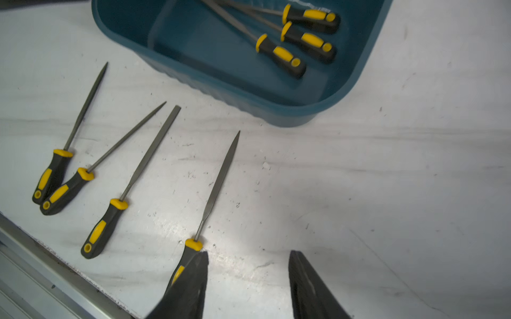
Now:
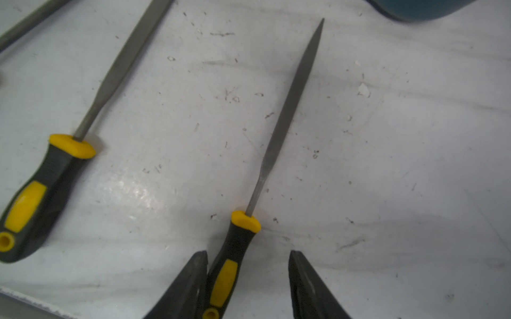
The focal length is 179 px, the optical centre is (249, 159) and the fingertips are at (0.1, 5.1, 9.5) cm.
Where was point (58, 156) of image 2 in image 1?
[112, 208]
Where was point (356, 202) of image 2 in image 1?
[266, 236]
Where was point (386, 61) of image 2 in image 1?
[279, 148]
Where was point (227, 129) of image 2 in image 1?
[189, 192]
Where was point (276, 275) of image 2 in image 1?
[215, 282]
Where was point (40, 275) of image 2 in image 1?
[97, 269]
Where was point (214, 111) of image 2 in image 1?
[182, 183]
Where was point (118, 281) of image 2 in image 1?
[131, 276]
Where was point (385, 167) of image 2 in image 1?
[284, 212]
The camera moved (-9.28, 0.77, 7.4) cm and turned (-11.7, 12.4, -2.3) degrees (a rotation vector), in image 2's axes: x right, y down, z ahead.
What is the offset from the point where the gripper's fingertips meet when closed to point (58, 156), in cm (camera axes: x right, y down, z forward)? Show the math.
Match in image 1: (112, 208)
Lens distortion: small, but non-square pixels can throw off triangulation
Depth by eye ≈ 8.3 cm
Right of the camera = (x - centre x) * depth / focal length = (58 - 249) * 8.3 / 179 = -8.9 cm
Down from the camera = (y - centre y) * depth / focal length = (156 - 159) * 8.3 / 179 = -0.1 cm
From the fingertips = (right, down, depth) - fingertips = (-8.9, -0.1, 8.3) - (0.1, 5.1, 9.5) = (-9.0, -5.2, -1.2) cm
Is that point where the fingertips would close? no
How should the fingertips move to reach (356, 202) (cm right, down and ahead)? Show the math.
Match in image 1: (266, 236)
Lens distortion: small
With the camera's turn undone = (266, 236) rotated by (11.7, -12.4, 2.3) degrees = (225, 196)
Shift in x = 225 - 356 = -131 px
Pixels from centre = 225 - 249 = -24 px
Depth = (focal length * move right - pixels from centre * move ahead) / shift = (179 * (-9.28) - (-24) * 7.4) / (-131) = (-1661.12 - (-177.6)) / (-131) = -1483.52 / (-131) = 11.3 cm
Right of the camera ≈ 6.7 cm
Down from the camera ≈ 2.5 cm
From the fingertips = (right, down, depth) - fingertips = (6.7, 2.5, 11.3) - (0.1, 5.1, 9.5) = (6.6, -2.6, 1.8) cm
Is that point where the fingertips would close? no
